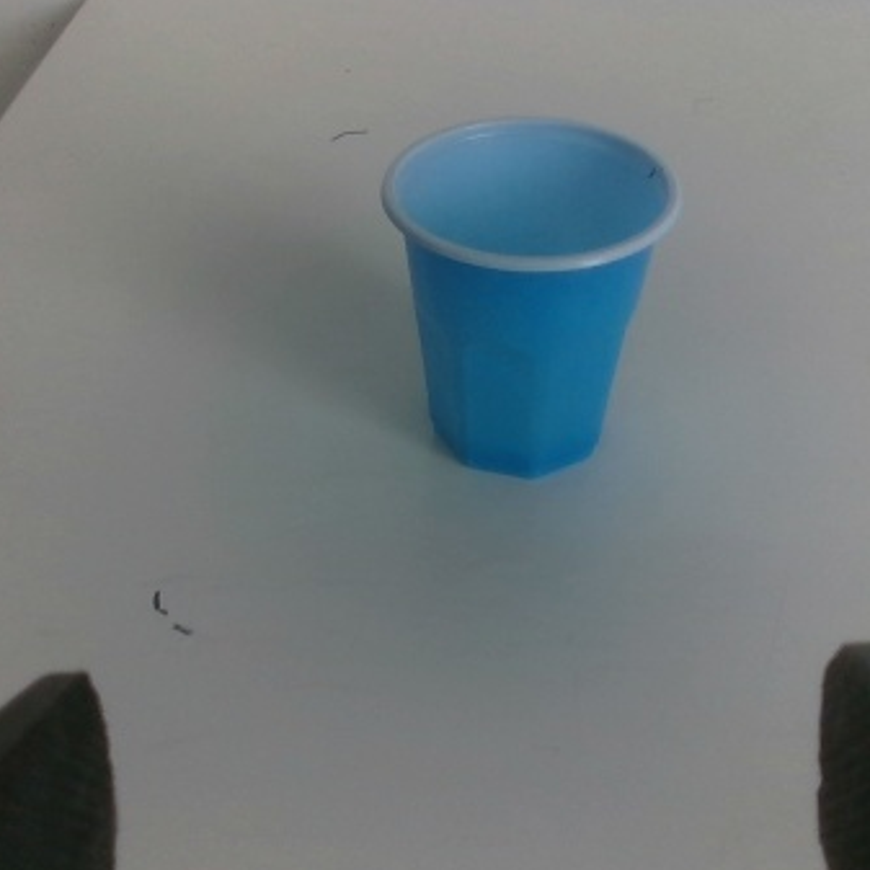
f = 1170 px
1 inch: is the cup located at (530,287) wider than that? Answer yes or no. Yes.
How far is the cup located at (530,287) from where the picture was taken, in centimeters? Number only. 26.9
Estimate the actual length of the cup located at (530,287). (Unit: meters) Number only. 0.091
